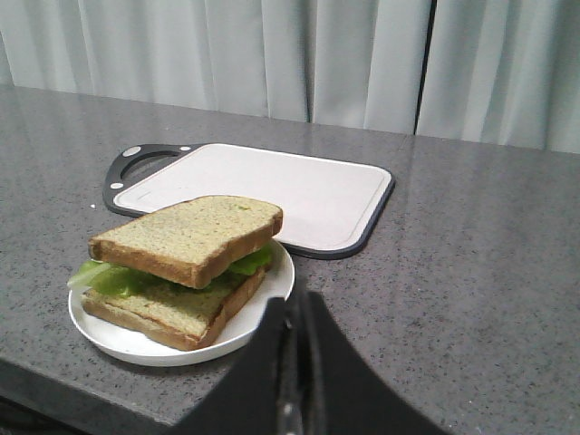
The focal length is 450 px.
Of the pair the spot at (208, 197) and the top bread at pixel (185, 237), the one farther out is the spot at (208, 197).
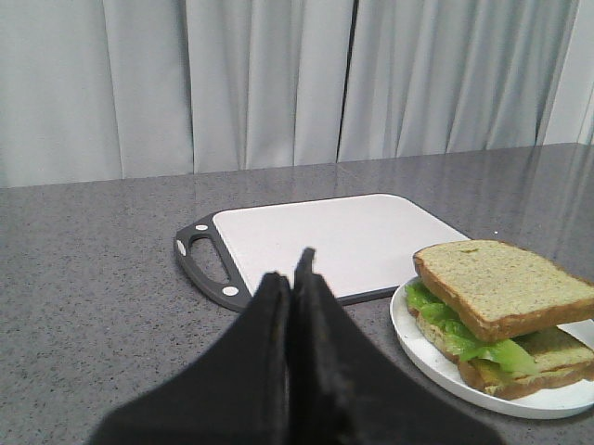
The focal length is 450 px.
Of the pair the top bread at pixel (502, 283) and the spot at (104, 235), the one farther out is the spot at (104, 235).
